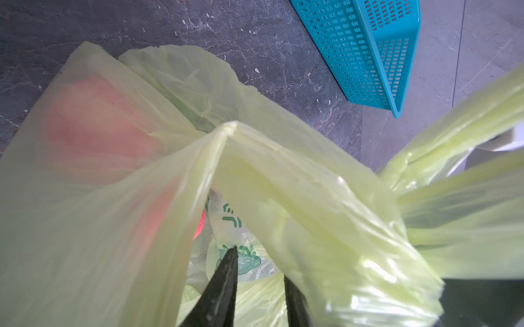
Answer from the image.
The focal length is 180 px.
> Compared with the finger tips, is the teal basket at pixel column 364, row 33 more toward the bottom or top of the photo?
top
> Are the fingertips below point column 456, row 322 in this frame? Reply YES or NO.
NO
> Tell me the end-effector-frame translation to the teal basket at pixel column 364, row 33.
right 152mm, then up 118mm, then forward 254mm
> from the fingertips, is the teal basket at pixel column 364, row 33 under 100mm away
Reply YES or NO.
NO
